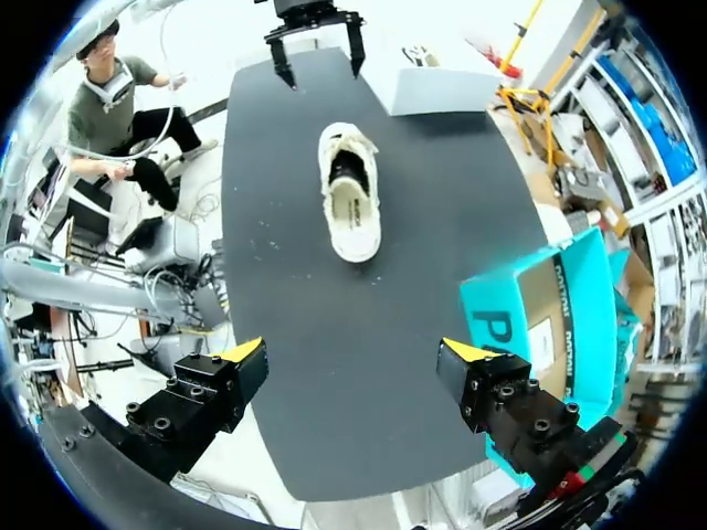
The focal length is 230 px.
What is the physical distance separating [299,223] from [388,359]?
273 millimetres

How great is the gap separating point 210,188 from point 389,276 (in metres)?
1.300

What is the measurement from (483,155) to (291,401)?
2.100 feet

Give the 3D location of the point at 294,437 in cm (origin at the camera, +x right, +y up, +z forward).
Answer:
(-11.0, -31.6, 32.3)

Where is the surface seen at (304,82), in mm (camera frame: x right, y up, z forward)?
(-133, 472, 466)

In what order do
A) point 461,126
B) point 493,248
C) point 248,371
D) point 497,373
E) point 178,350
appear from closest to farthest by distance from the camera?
point 497,373 → point 248,371 → point 493,248 → point 461,126 → point 178,350

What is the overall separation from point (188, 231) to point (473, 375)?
1.256 meters

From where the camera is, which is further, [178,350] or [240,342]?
[178,350]

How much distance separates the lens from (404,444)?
324 mm

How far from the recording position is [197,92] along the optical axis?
4.141 ft

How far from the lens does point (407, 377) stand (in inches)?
13.79

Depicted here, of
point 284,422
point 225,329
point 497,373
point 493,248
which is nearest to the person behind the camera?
point 497,373

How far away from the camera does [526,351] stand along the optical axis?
8.52 inches

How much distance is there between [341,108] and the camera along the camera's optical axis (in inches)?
17.61

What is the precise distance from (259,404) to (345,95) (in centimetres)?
68.1

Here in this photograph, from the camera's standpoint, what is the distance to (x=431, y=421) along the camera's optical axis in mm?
334

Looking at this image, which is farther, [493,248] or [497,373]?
[493,248]

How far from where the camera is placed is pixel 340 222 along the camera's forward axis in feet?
1.186

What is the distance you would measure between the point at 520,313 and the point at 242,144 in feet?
1.926

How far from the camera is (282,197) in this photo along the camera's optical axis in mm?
402

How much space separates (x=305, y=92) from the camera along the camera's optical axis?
0.458m

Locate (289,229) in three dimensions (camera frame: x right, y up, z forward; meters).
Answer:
(-0.113, 0.058, 0.390)
